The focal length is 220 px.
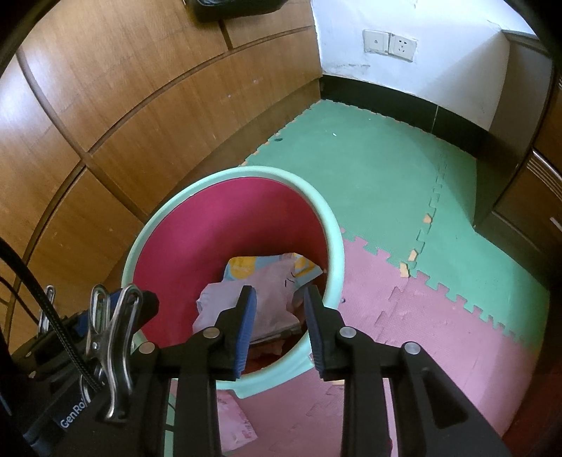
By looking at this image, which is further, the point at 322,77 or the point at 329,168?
the point at 322,77

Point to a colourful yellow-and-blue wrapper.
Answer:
(242, 267)

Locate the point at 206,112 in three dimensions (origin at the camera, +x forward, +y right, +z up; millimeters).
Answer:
(429, -177, 290)

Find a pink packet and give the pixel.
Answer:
(235, 422)

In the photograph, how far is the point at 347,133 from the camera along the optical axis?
64.2 centimetres

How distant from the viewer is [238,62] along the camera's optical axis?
1.323ft

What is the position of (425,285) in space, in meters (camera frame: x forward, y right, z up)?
(0.373, 0.304, -0.104)

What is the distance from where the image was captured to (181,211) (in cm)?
27.1

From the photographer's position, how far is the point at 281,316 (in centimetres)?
20.0

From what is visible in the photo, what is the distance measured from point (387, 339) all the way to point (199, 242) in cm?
38.2

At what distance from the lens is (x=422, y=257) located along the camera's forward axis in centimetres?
40.3

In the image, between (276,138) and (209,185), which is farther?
(276,138)

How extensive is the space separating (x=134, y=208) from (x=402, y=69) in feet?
2.912

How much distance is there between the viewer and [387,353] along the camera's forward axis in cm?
7.0

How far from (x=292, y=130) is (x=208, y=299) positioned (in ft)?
2.105

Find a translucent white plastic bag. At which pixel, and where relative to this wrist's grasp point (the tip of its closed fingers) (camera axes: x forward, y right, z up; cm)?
[270,292], offset (9.7, -1.2, -2.4)

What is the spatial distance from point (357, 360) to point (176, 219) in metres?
0.278

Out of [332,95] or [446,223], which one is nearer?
[446,223]

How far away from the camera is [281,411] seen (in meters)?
0.311

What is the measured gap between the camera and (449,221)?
0.425 m
